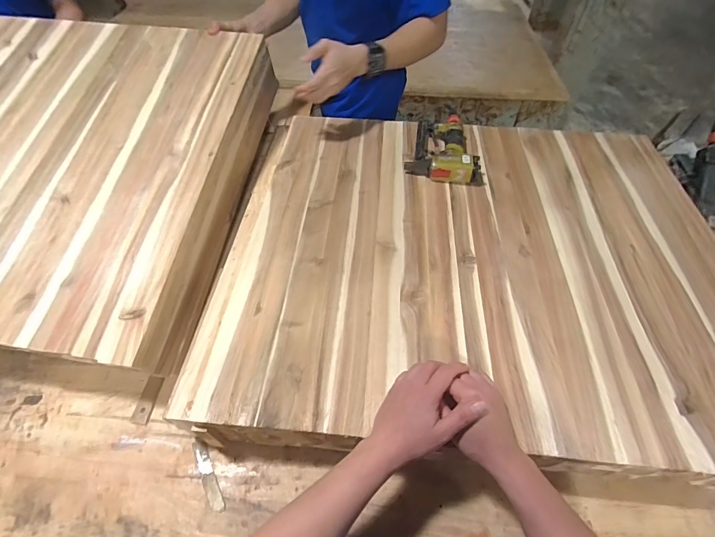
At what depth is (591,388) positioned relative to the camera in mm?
482

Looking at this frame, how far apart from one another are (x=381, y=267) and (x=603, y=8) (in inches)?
65.84

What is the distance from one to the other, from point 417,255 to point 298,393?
293mm

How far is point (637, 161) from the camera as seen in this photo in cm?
76.0

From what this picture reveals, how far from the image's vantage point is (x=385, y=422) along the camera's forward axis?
0.416 metres

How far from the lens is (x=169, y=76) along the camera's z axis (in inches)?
28.78

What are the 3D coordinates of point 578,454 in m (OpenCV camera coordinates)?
(0.265, 0.223, 0.436)

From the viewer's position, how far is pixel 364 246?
62.9 cm

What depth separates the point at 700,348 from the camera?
51.4 centimetres

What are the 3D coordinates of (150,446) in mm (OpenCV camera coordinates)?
(-311, 268, 548)

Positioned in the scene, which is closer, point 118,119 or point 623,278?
point 623,278

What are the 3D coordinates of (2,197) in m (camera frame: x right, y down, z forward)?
(-0.610, -0.122, 0.626)

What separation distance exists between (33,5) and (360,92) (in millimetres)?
939

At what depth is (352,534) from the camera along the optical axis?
18.78 inches

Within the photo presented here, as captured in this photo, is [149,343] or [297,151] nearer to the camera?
[149,343]

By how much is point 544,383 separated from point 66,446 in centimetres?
70.3

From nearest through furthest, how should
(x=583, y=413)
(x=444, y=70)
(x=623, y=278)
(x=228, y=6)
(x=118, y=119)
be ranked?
(x=583, y=413) < (x=623, y=278) < (x=118, y=119) < (x=444, y=70) < (x=228, y=6)

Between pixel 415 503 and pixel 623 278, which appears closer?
pixel 415 503

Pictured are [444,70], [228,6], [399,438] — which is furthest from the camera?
[228,6]

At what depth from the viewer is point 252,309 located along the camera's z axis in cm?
55.4

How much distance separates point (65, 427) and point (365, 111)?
0.987 meters

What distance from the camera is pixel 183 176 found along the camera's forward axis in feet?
2.058

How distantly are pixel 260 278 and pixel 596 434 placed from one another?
0.511m
